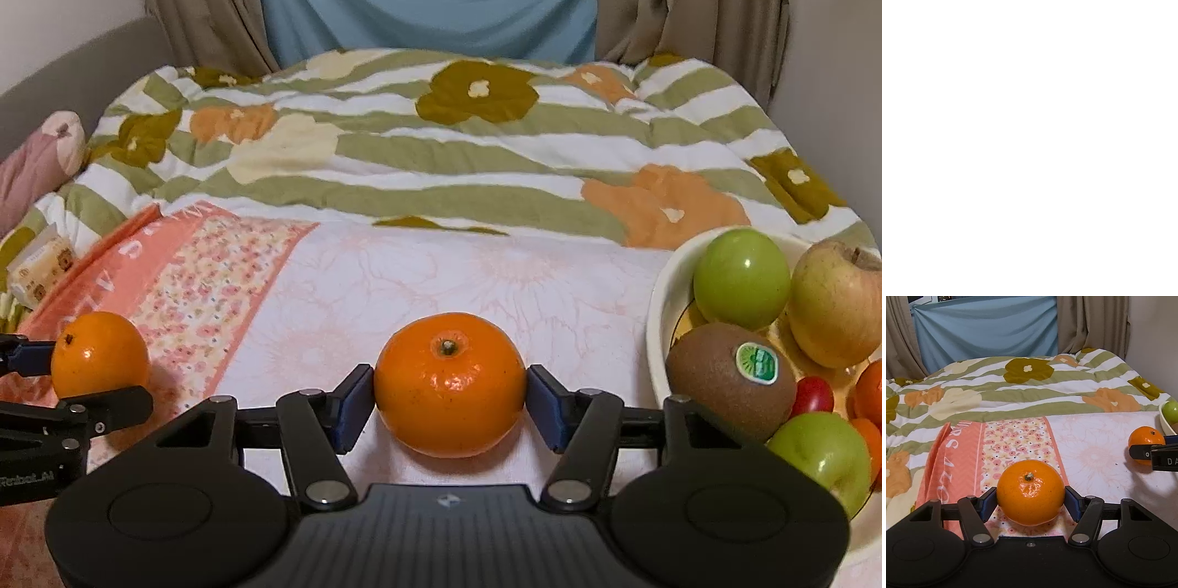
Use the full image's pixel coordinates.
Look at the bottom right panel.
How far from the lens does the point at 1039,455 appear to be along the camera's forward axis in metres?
0.231

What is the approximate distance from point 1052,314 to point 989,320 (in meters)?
0.512

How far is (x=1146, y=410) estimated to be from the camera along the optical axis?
63.4cm

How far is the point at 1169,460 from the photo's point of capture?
10.6cm

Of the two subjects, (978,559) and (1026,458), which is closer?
(978,559)

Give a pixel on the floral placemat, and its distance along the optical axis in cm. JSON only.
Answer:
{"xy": [1011, 443], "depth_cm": 24.9}

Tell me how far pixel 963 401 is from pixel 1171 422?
2.409 feet

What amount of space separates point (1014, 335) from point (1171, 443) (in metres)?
1.369

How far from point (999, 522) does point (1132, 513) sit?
13.4 cm

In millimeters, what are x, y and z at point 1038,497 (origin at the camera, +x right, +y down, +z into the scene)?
(5, 42, 120)

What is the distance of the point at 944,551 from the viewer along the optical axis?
4.6 cm

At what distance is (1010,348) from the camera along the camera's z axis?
4.076 ft

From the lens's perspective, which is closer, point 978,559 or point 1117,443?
point 978,559

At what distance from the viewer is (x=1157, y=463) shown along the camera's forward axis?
119mm

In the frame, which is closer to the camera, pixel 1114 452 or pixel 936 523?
pixel 936 523

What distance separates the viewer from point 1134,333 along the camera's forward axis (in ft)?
3.229

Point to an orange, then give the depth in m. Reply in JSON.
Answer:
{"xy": [1030, 492], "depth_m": 0.122}

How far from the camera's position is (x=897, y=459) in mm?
484

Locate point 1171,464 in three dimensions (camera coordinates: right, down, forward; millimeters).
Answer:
(117, 16, 103)
